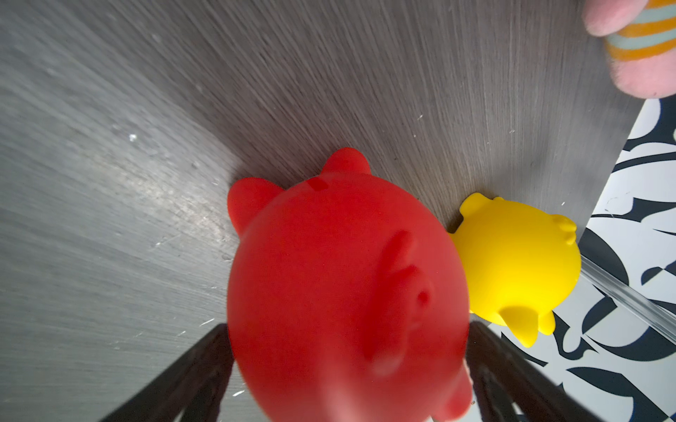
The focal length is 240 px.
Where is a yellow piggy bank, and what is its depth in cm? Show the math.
Location: (515, 243)
Endpoints: (490, 321), (532, 207)
Span in the image = √((532 - 490)² + (321 - 207)²) = 121 px
Real span ≈ 10.4 cm
Distance from the camera = focal length × real span / span in the image = 240 × 10.4 / 121 = 20.6 cm
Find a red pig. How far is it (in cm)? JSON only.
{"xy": [348, 302], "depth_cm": 7.1}
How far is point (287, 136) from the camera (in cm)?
12.7
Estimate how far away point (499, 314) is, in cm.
20.7
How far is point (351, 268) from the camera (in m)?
0.073
